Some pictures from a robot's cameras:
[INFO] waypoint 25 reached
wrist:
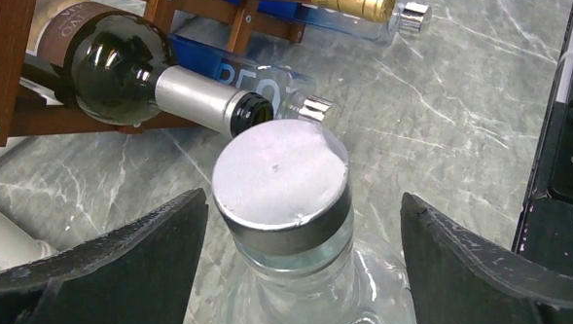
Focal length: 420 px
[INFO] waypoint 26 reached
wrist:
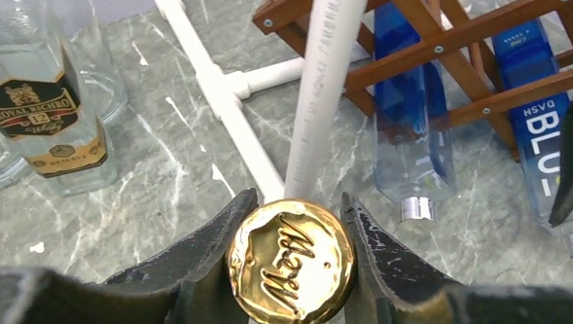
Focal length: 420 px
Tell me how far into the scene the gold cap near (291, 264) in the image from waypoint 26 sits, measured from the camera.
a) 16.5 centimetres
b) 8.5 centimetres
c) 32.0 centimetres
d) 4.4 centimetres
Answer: b
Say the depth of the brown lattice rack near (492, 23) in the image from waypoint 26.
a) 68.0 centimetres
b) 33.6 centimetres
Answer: b
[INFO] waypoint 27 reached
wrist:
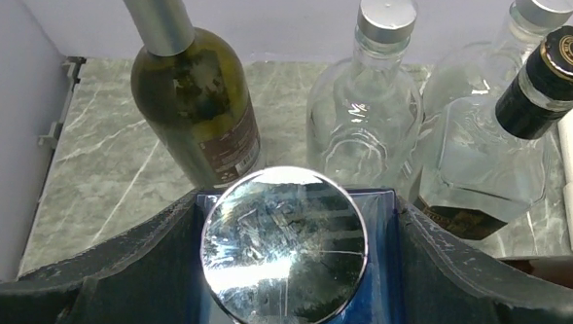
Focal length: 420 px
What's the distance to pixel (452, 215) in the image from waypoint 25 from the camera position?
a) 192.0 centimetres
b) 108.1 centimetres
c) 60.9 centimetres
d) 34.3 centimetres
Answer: d
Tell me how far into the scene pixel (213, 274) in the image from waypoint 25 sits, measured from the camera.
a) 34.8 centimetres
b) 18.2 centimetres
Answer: a
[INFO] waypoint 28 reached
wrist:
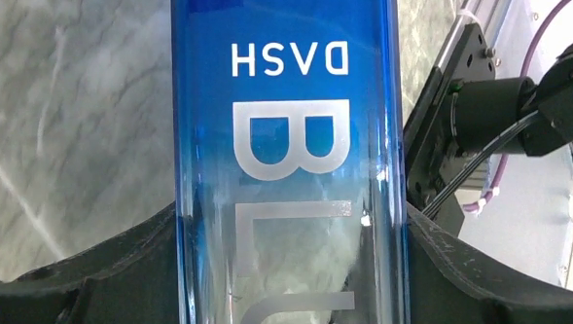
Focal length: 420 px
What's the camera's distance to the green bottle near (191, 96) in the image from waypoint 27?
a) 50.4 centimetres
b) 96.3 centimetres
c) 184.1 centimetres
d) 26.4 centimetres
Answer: d
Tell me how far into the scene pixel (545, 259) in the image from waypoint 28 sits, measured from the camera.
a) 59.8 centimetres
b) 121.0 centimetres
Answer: a
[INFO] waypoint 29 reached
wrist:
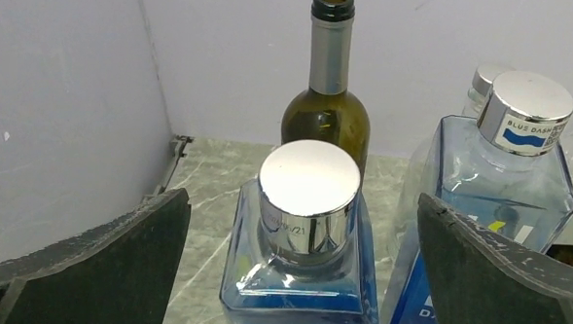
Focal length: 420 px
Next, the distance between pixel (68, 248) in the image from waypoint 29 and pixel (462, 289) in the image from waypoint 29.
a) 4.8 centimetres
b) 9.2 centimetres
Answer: b
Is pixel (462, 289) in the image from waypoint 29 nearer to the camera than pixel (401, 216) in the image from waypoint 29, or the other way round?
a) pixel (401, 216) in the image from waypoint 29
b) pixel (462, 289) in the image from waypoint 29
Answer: b
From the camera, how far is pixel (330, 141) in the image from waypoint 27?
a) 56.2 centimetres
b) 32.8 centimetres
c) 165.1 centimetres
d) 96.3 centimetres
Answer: b
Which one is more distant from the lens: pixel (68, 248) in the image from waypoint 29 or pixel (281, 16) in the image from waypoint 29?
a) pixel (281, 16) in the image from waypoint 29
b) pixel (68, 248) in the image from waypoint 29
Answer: a
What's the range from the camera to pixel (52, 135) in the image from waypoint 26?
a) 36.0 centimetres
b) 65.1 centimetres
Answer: a
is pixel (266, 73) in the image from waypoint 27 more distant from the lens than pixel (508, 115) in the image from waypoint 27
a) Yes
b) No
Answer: a
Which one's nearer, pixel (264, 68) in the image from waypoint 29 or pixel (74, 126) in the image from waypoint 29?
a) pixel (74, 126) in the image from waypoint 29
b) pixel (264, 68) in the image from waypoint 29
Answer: a
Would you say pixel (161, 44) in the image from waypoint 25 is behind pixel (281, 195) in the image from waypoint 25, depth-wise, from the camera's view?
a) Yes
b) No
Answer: a
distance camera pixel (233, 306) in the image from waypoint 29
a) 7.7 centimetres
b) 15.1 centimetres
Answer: b
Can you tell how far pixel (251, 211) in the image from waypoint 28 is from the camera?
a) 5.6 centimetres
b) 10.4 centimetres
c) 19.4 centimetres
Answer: b
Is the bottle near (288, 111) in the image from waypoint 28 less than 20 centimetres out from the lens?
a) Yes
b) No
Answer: a
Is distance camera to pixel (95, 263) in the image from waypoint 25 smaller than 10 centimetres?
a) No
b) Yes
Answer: b
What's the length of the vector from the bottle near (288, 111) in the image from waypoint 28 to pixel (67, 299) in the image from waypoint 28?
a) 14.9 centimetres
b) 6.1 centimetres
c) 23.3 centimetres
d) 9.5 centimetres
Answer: b
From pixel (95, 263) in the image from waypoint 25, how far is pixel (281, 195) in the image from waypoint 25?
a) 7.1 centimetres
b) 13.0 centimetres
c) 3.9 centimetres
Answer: c
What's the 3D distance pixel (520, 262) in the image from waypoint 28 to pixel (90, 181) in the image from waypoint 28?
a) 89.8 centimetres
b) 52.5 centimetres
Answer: b
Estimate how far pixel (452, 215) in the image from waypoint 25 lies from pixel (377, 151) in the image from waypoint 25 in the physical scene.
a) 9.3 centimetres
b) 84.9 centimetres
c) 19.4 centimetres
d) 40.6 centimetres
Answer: a
